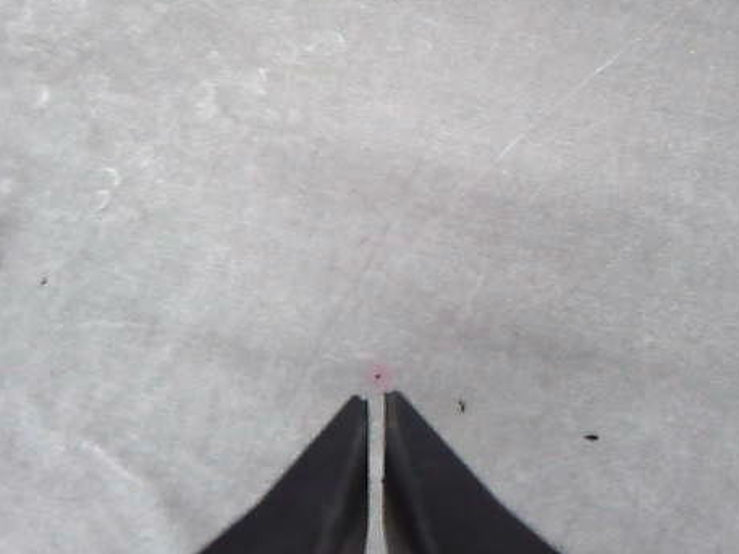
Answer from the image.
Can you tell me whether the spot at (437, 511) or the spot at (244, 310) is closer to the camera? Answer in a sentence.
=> It looks like the spot at (437, 511) is nearer.
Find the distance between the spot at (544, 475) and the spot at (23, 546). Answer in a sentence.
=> It's about 8.2 inches.
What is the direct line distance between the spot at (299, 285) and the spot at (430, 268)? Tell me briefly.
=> Approximately 2.3 inches.
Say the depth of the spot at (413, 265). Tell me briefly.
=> Around 13.0 inches.
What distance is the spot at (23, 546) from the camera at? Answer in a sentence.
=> The spot at (23, 546) sits about 11.7 inches away.
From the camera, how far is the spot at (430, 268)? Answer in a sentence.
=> The camera is 13.0 inches from the spot at (430, 268).
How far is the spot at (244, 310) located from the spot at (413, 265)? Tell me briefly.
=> roughly 3.1 inches
